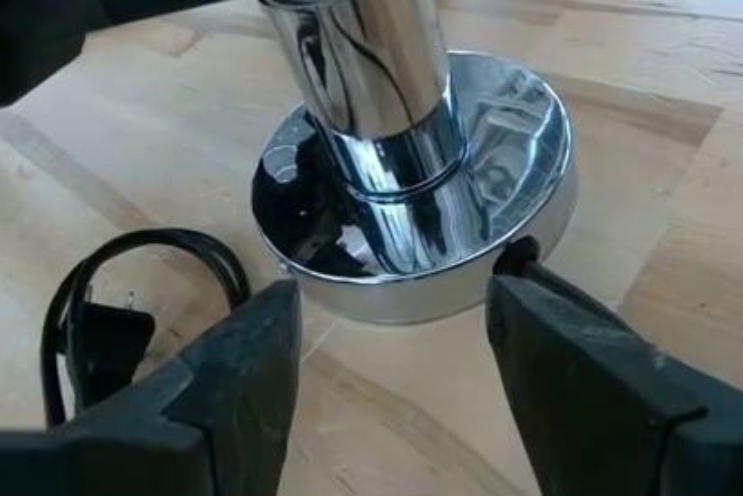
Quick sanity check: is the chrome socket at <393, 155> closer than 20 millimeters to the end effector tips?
no
